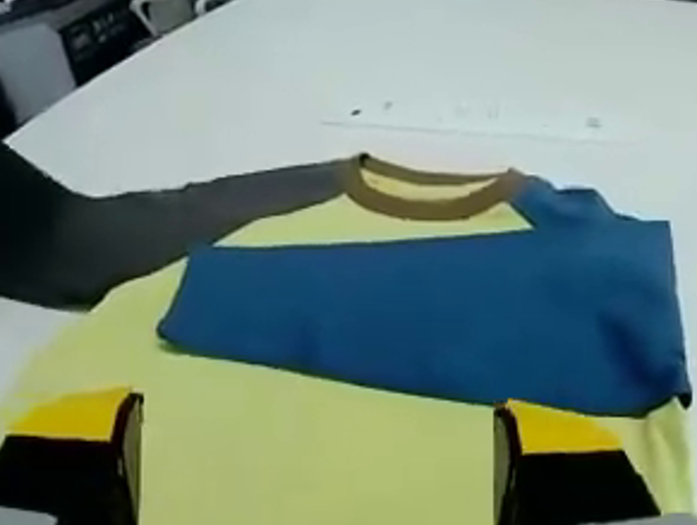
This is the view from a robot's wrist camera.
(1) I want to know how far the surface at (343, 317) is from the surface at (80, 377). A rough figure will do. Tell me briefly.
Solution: About 158 millimetres, straight-line.
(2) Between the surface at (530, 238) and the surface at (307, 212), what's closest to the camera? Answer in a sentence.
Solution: The surface at (530, 238) is nearer the lens.
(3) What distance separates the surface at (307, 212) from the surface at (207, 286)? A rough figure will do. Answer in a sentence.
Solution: That's roughly 94 millimetres.
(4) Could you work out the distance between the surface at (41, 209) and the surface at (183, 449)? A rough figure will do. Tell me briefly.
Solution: Approximately 231 millimetres.
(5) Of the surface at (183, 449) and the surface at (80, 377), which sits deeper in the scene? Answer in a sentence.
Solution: The surface at (80, 377) is further away.
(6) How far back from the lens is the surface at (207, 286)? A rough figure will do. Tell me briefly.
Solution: Roughly 306 millimetres from the viewpoint.
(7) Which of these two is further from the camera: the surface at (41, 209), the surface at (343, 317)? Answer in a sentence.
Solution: I think the surface at (41, 209).
